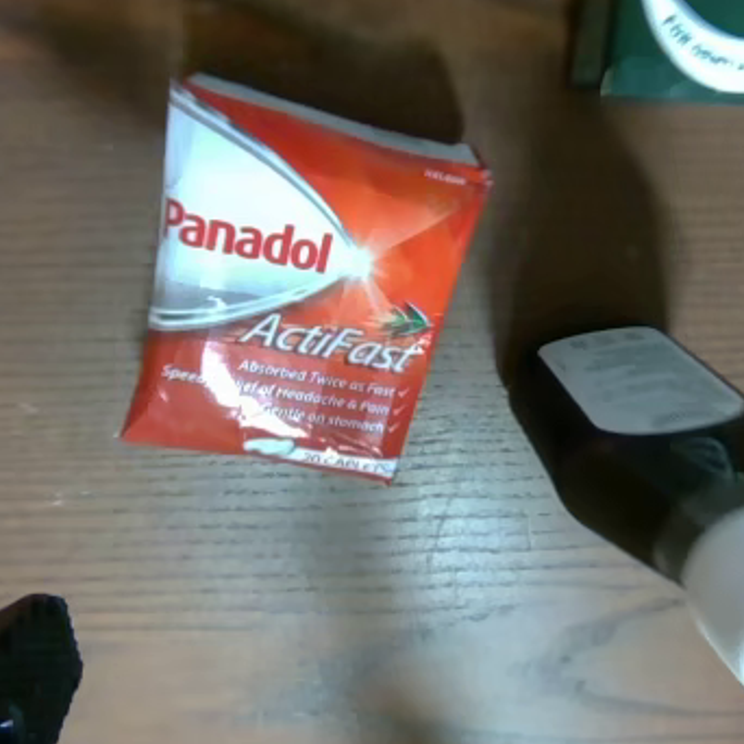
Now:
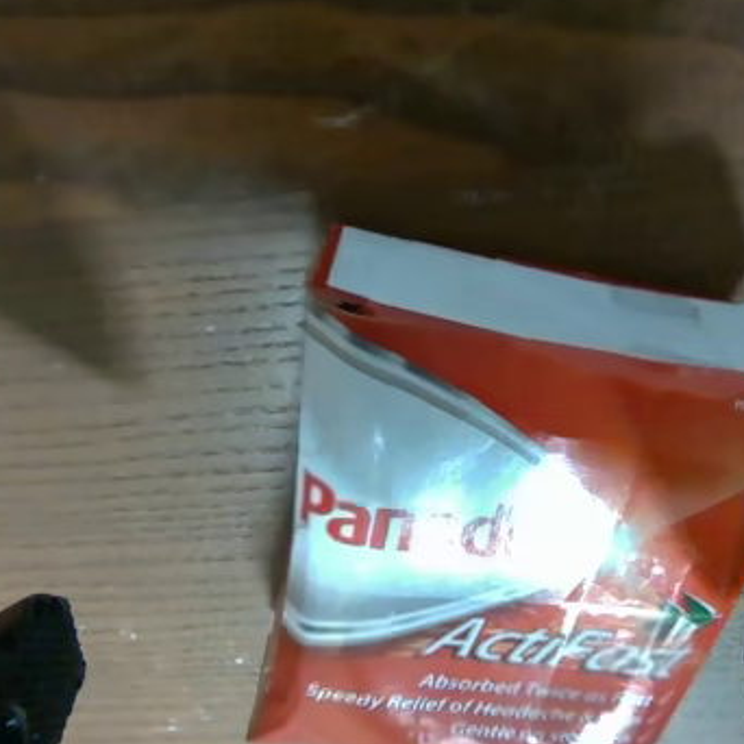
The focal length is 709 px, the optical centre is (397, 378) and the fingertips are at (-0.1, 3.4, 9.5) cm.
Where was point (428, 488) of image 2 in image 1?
[242, 208]
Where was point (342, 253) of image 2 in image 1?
[197, 72]
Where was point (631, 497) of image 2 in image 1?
[367, 227]
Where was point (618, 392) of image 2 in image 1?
[355, 154]
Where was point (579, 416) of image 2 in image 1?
[332, 167]
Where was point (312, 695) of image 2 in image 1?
[166, 375]
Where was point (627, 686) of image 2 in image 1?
[376, 378]
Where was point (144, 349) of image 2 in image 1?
[62, 160]
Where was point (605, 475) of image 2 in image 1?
[350, 209]
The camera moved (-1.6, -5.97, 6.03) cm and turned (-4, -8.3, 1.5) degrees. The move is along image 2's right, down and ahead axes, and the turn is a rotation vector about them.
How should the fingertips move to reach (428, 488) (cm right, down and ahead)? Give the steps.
Same point in image 1: (242, 208)
Lens distortion: small
Without the rotation = (242, 208) rotated by (4, 8.3, -1.5) degrees = (340, 162)
Parallax in y = 162 − 488 = -326 px
Pixels from centre = 162 − 378 = -216 px
Depth = (focal length × move down − pixels from centre × move ahead) ÷ parallax = (709 × (-5.97) − (-216) × 6.03) ÷ (-326) = (-4232.73 − (-1302.48)) ÷ (-326) = -2930.25 ÷ (-326) = 9.0 cm
Right of the camera = (x − centre x) × depth ÷ focal length = (428 − 397) × 9.0 ÷ 709 = 0.4 cm
Down from the camera = (y − centre y) × depth ÷ focal length = (488 − 378) × 9.0 ÷ 709 = 1.4 cm
Offset = (right, down, depth) − fingertips = (0.4, 1.4, 9.0) − (-0.1, 3.4, 9.5) = (0.5, -2.0, -0.5) cm
Would closing now pinch that exact spot? no
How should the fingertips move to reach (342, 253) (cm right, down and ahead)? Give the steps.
Same point in image 1: (197, 72)
Lens distortion: small
Without the rotation = (197, 72) rotated by (4, 8.3, -1.5) degrees = (291, 26)
Parallax in y = 26 − 253 = -227 px
Pixels from centre = 26 − 378 = -352 px
Depth = (focal length × move down − pixels from centre × move ahead) ÷ parallax = (709 × (-5.97) − (-352) × 6.03) ÷ (-227) = (-4232.73 − (-2122.56)) ÷ (-227) = -2110.17 ÷ (-227) = 9.3 cm
Right of the camera = (x − centre x) × depth ÷ focal length = (342 − 397) × 9.3 ÷ 709 = -0.7 cm
Down from the camera = (y − centre y) × depth ÷ focal length = (253 − 378) × 9.3 ÷ 709 = -1.6 cm
Offset = (right, down, depth) − fingertips = (-0.7, -1.6, 9.3) − (-0.1, 3.4, 9.5) = (-0.6, -5.0, -0.2) cm
Would closing now pinch that exact spot? no
